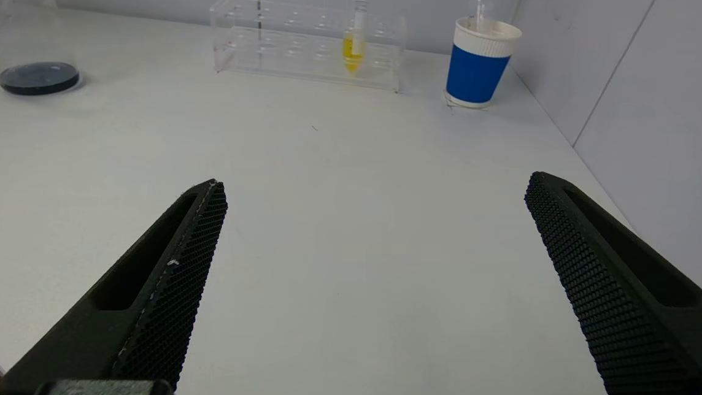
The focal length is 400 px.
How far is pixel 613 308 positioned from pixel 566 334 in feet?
0.665

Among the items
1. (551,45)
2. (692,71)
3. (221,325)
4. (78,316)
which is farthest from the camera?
(551,45)

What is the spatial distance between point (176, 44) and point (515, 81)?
0.496 meters

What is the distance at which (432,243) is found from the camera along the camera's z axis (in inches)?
12.07

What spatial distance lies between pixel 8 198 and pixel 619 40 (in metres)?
0.553

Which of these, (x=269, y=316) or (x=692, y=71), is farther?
(x=692, y=71)

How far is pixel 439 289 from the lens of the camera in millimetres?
272

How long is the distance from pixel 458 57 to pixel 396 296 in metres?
0.332

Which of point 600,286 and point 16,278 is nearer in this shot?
point 600,286

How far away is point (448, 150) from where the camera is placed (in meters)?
0.419

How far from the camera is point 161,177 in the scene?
1.086ft

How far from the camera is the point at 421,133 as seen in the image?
44.1 cm

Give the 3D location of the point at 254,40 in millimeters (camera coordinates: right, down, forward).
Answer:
(-145, -235, 600)

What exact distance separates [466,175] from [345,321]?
0.677ft

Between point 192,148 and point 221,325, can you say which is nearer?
point 221,325

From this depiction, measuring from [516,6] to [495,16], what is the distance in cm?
3.5

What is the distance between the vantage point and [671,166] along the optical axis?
0.320 metres

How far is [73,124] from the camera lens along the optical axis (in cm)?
37.6

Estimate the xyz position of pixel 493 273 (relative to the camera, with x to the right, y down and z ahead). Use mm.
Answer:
(103, 55, 289)

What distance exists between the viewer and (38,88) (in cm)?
40.4

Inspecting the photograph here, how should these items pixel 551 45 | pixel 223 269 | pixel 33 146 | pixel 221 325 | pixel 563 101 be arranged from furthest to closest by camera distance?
pixel 551 45 > pixel 563 101 > pixel 33 146 > pixel 223 269 > pixel 221 325

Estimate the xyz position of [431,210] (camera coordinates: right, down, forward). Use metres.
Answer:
(0.068, 0.011, 0.339)

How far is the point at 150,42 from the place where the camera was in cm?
56.0
